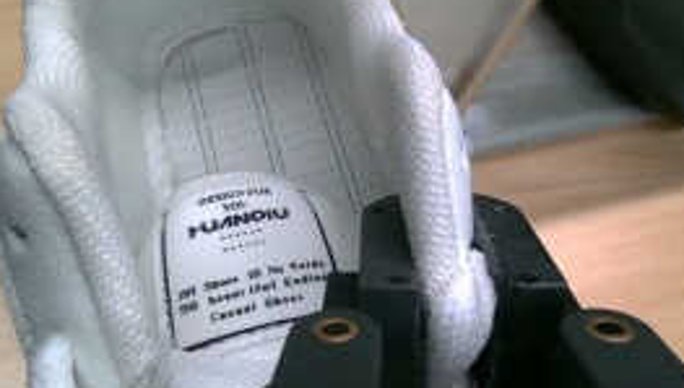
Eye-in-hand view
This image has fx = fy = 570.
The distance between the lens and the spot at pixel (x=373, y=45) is 10.1 cm.
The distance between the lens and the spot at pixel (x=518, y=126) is 25.5 cm.
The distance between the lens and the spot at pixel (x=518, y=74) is 27.2 cm.
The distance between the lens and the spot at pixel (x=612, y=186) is 26.2 cm.
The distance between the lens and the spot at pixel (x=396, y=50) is 9.4 cm.
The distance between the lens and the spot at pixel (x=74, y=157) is 9.2 cm.
